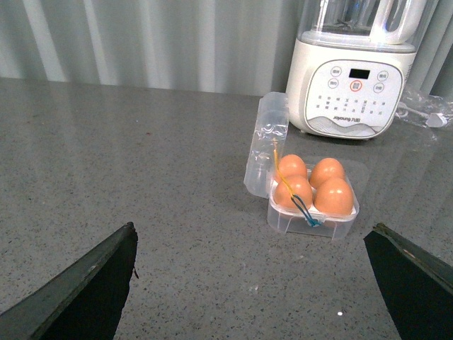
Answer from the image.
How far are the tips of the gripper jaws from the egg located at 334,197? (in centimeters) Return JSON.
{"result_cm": 23}

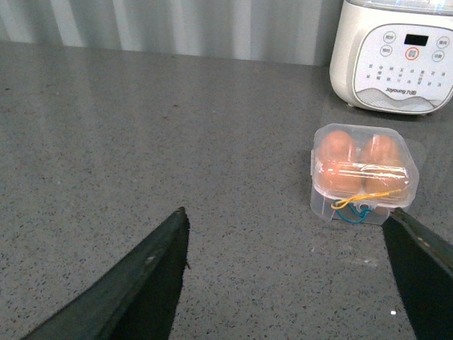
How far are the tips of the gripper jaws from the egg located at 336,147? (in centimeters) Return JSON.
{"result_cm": 25}

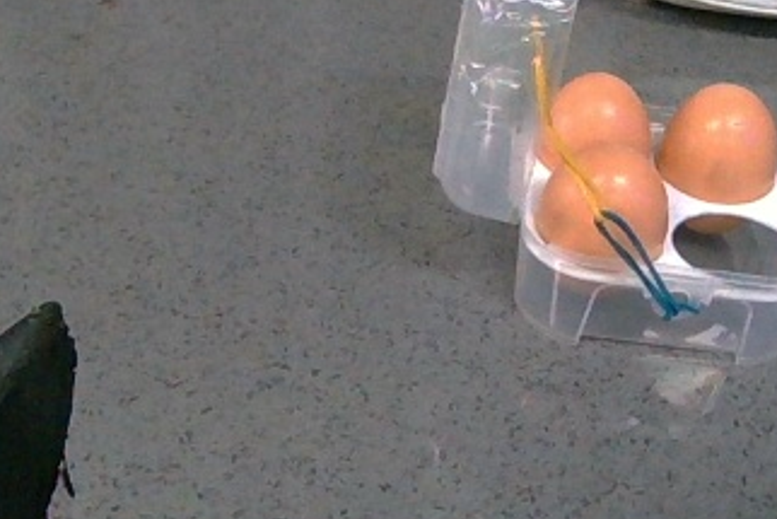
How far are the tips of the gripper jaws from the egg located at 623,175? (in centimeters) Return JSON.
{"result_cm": 22}

